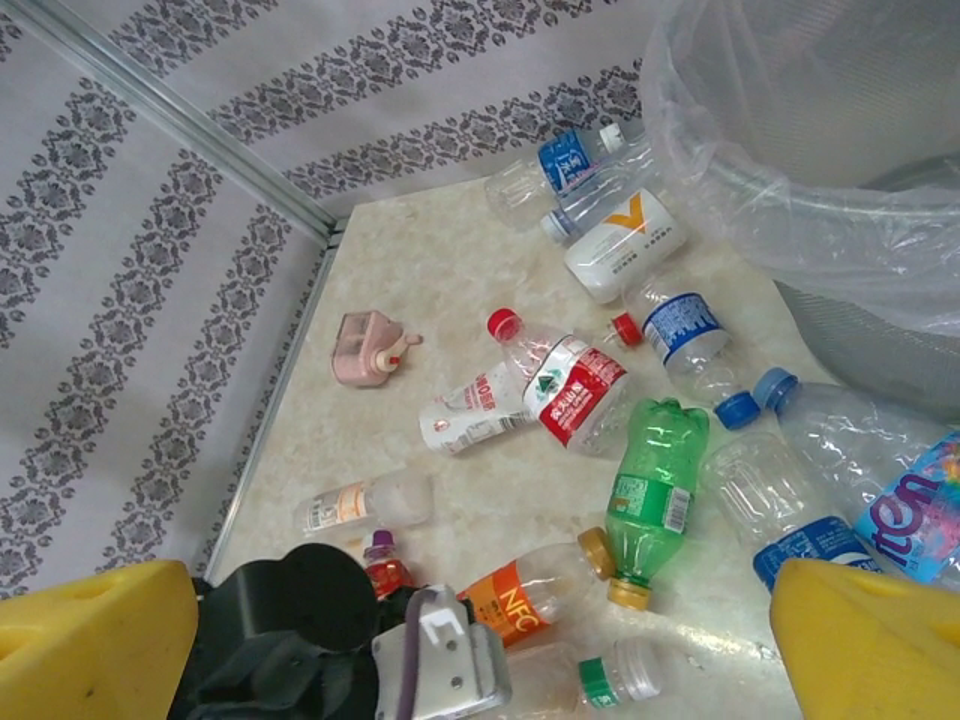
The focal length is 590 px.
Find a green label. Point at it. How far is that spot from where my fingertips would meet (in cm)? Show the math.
Where the fingertips would meet: at (484, 589), depth: about 9.3 cm
Green label: at (645, 501), depth: about 43.4 cm
Forward = object depth - fingertip depth = 43.4 - 9.3 = 34.1 cm
Right of the fingertips: about 12.1 cm
Down from the fingertips: about 6.4 cm
Total distance = sqrt(forward^2 + right^2 + down^2) = sqrt(34.1^2 + 12.1^2 + 6.4^2) = 36.7 cm
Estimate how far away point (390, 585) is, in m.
0.557
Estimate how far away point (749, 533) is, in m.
0.398
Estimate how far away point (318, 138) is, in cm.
80.9
